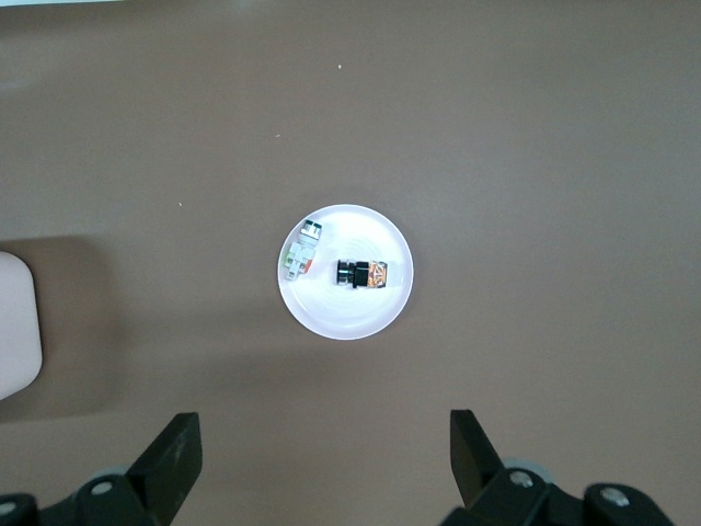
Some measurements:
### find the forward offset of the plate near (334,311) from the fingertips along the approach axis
about 42.7 centimeters

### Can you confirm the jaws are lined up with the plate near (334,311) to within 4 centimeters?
no

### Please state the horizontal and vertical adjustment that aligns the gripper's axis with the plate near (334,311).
1.1 centimeters to the left, then 5.6 centimeters down

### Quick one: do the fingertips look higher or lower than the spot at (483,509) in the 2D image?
higher

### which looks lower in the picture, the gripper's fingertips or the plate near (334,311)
the gripper's fingertips

